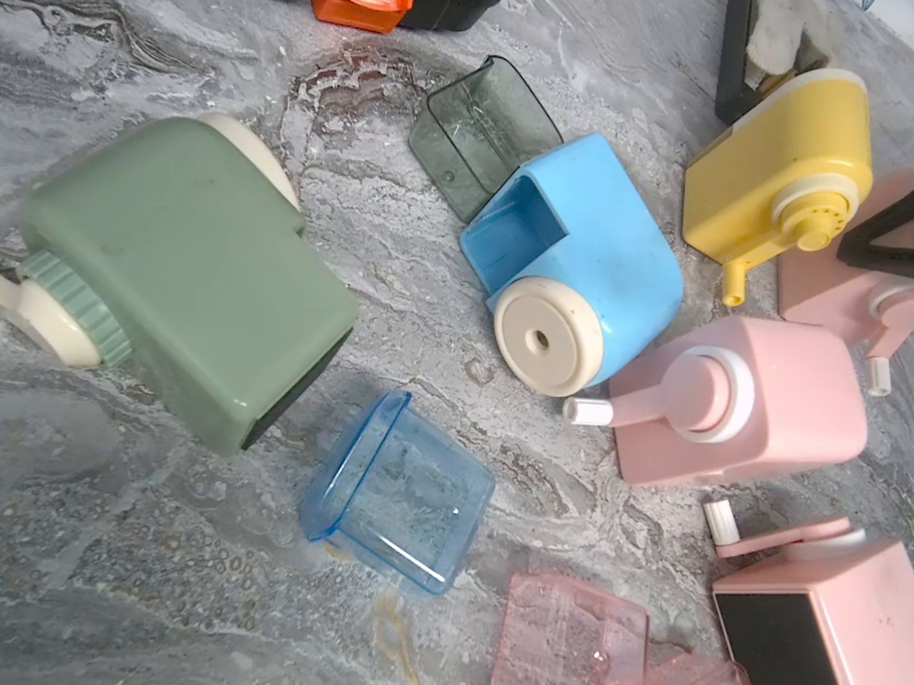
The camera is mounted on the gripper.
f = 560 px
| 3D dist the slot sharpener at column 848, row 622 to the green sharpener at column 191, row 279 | 27 cm |
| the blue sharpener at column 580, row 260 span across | 7 cm |
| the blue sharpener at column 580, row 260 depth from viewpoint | 21 cm |
